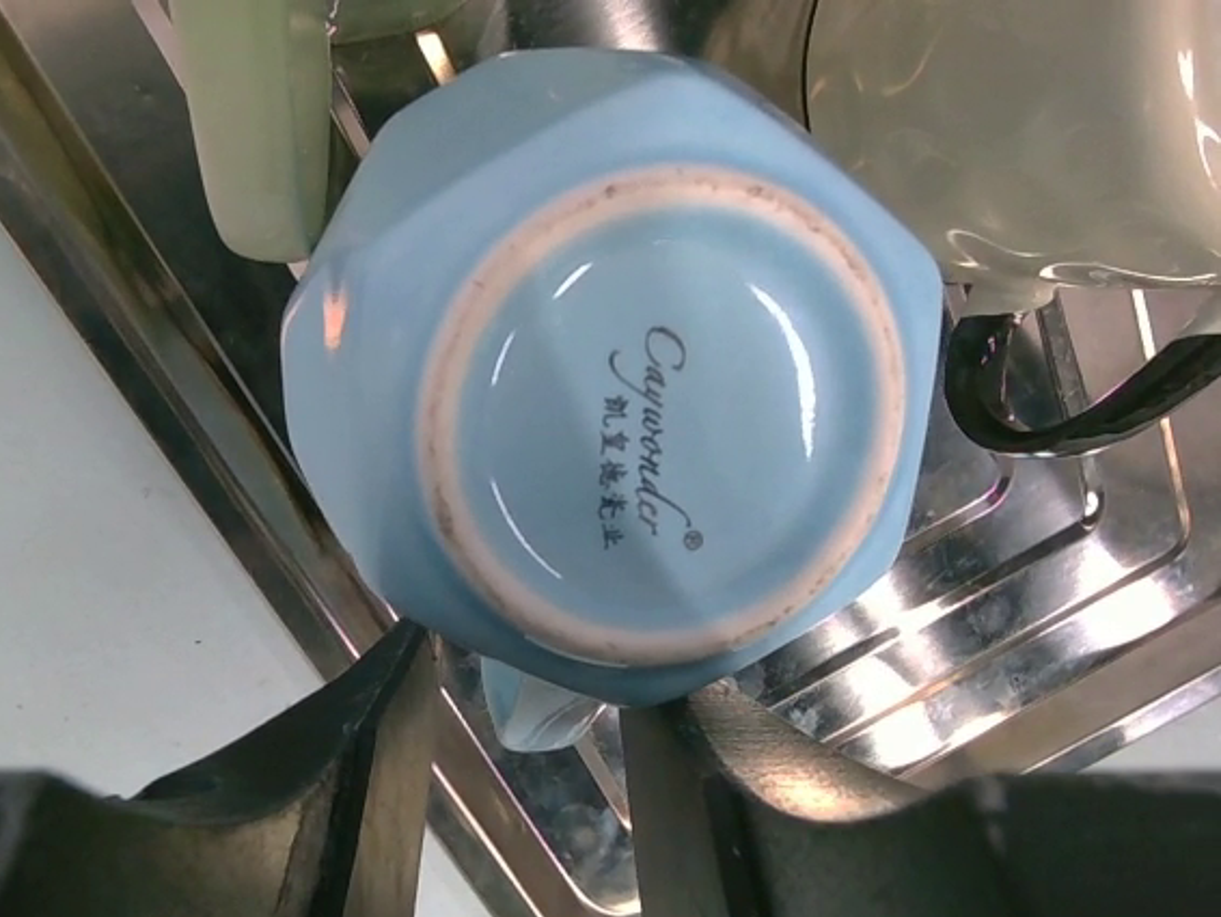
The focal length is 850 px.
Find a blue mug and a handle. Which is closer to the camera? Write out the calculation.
Blue mug: pixel (609, 344), depth: about 8.2 cm
Handle: pixel (255, 55), depth: about 10.6 cm
Depths: 8.2 < 10.6
Answer: blue mug
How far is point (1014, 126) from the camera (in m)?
0.126
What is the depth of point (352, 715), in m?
0.096
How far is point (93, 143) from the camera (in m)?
0.159
